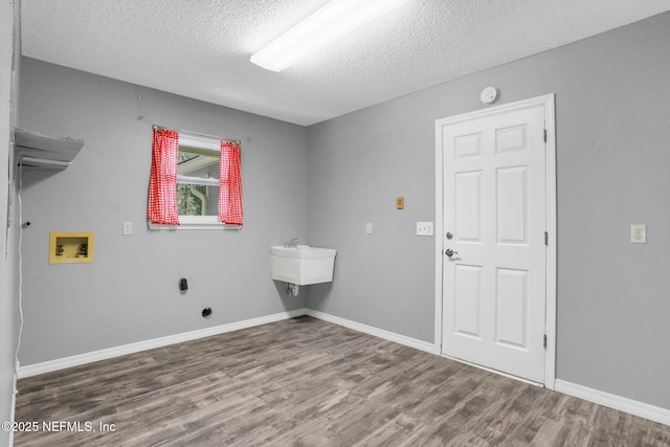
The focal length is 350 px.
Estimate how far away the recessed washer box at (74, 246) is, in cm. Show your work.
Edges: (49, 248), (93, 248)
Real size ≈ 37.4 cm
Size in pixels = 93 - 49 = 44 px
Distance from the camera = focal length · real size / size in pixels = 350 · 37.4 / 44 = 297.5 cm
